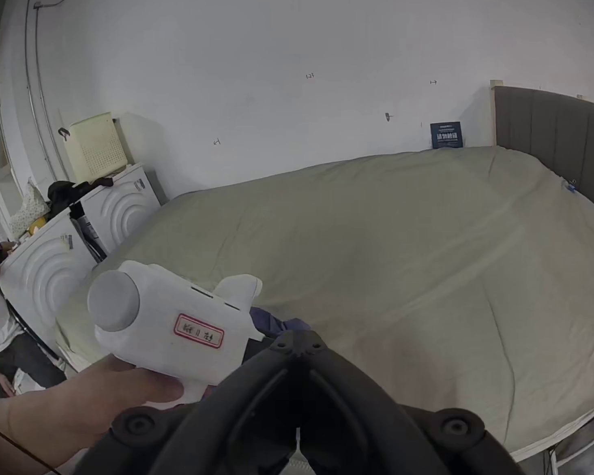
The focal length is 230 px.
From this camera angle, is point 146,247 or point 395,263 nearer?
point 395,263

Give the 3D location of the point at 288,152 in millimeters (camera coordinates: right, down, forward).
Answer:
(-49, -471, 1221)

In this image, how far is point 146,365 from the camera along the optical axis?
0.391 ft

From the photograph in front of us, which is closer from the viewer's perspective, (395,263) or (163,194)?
(395,263)

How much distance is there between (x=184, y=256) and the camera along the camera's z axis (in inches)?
27.03

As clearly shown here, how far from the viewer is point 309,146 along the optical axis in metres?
1.176

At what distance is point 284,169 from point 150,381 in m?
1.262

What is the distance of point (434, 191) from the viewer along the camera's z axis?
604mm

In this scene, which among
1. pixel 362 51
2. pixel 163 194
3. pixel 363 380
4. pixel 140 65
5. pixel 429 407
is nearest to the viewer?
pixel 363 380

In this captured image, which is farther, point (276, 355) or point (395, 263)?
point (395, 263)

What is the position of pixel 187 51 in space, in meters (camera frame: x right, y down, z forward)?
(-0.653, -1.088, 0.957)

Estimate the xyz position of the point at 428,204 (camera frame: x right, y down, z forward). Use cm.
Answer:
(35.8, -9.0, 55.7)

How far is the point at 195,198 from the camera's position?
4.161ft

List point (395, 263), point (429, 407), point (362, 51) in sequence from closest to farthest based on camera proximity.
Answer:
point (429, 407), point (395, 263), point (362, 51)

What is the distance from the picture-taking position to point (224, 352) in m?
0.155

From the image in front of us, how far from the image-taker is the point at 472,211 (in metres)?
0.465

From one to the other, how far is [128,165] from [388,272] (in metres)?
1.883

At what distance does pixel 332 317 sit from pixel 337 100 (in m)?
1.048

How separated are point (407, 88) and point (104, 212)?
1778 millimetres

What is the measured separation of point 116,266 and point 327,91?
1.274m

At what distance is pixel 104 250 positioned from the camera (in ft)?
3.464

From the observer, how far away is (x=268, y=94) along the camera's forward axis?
105.5cm

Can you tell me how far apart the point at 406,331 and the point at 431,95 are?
1.132m
